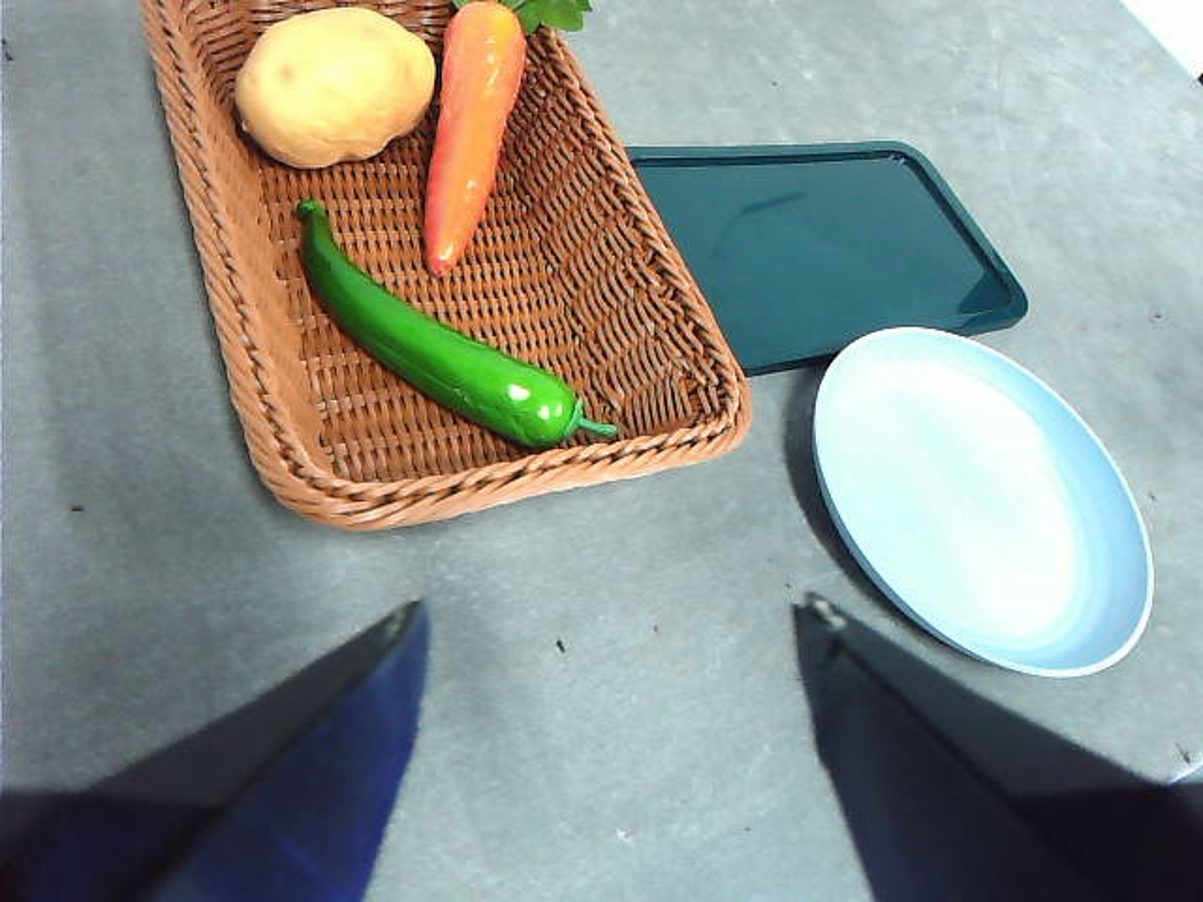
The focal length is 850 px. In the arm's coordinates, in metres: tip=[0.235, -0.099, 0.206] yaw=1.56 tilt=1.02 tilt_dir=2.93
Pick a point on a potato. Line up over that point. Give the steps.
Potato: pixel (335, 81)
Spot straight below the gripper: (436, 861)
Gap right in the image ≈ -0.090 m
Gap up in the image ≈ 0.294 m
Image right, in the arm's axes = (cos(yaw), sin(yaw)) = (cos(1.56), sin(1.56)) = (0.011, 1.000)
Image up, in the arm's axes = (-sin(yaw), cos(yaw)) = (-1.000, 0.011)
Move = gap right · image right + gap up · image up = -0.090 · (0.011, 1.000) + 0.294 · (-1.000, 0.011) = (-0.295, -0.087) m
Goal = tip + move = (0.235, -0.099) + (-0.295, -0.087) = (-0.060, -0.186) m
Distance to move = √((-0.295)² + (-0.087)²) = 0.308 m
Lined up before the move (within 0.02 m)? 0.308 ≥ 0.02, so no
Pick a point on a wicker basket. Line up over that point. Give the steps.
Wicker basket: pixel (647, 303)
Spot straight below the gripper: (436, 861)
Gap right in the image ≈ 0.060 m
Gap up in the image ≈ 0.224 m
Image right, in the arm's axes = (cos(yaw), sin(yaw)) = (cos(1.56), sin(1.56)) = (0.011, 1.000)
Image up, in the arm's axes = (-sin(yaw), cos(yaw)) = (-1.000, 0.011)
Move = gap right · image right + gap up · image up = 0.060 · (0.011, 1.000) + 0.224 · (-1.000, 0.011) = (-0.223, 0.062) m
Goal = tip + move = (0.235, -0.099) + (-0.223, 0.062) = (0.012, -0.037) m
Distance to move = √((-0.223)² + 0.062²) = 0.231 m
Lined up before the move (within 0.02 m)? 0.231 ≥ 0.02, so no
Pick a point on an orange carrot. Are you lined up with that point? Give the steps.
Orange carrot: pixel (467, 126)
Spot straight below the gripper: (436, 861)
Gap right in the image ≈ -0.031 m, ignoring height (the point only appears right of the landing spot because of the viewpoint)
Gap up in the image ≈ 0.307 m
Image right, in the arm's axes = (cos(yaw), sin(yaw)) = (cos(1.56), sin(1.56)) = (0.011, 1.000)
Image up, in the arm's axes = (-sin(yaw), cos(yaw)) = (-1.000, 0.011)
Move = gap right · image right + gap up · image up = -0.031 · (0.011, 1.000) + 0.307 · (-1.000, 0.011) = (-0.307, -0.028) m
Goal = tip + move = (0.235, -0.099) + (-0.307, -0.028) = (-0.072, -0.127) m
Distance to move = √((-0.307)² + (-0.028)²) = 0.308 m
Lined up (within 0.02 m)? 0.308 ≥ 0.02, so no
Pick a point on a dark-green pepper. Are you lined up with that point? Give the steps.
Dark-green pepper: pixel (435, 354)
Spot straight below the gripper: (436, 861)
Gap right in the image ≈ -0.029 m
Gap up in the image ≈ 0.176 m
Image right, in the arm's axes = (cos(yaw), sin(yaw)) = (cos(1.56), sin(1.56)) = (0.011, 1.000)
Image up, in the arm's axes = (-sin(yaw), cos(yaw)) = (-1.000, 0.011)
Move = gap right · image right + gap up · image up = -0.029 · (0.011, 1.000) + 0.176 · (-1.000, 0.011) = (-0.176, -0.027) m
Goal = tip + move = (0.235, -0.099) + (-0.176, -0.027) = (0.059, -0.126) m
Distance to move = √((-0.176)² + (-0.027)²) = 0.178 m
Lined up (within 0.02 m)? 0.178 ≥ 0.02, so no
